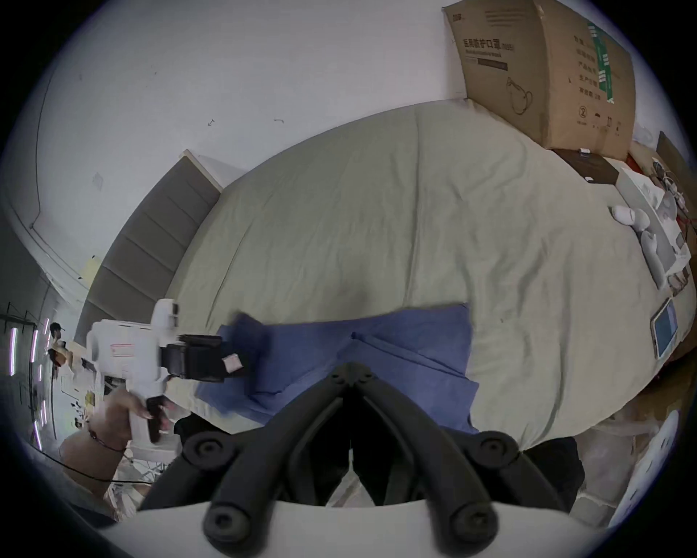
Point (347, 276) is how far from the camera (centimeters)?
34.0
Looking at this photo, what's the depth of point (330, 140) (centimeters)?
73.8
Checking: how far is point (380, 346) from my camera right now (centimeters)?
25.5
Compute the depth of point (452, 378) in camera coordinates. Give it in centimeters.
20.1
Point (511, 200) and point (408, 246): distance (centimeters)?
22.8
What's the camera depth reading for point (408, 246) (centimeters)?
32.2
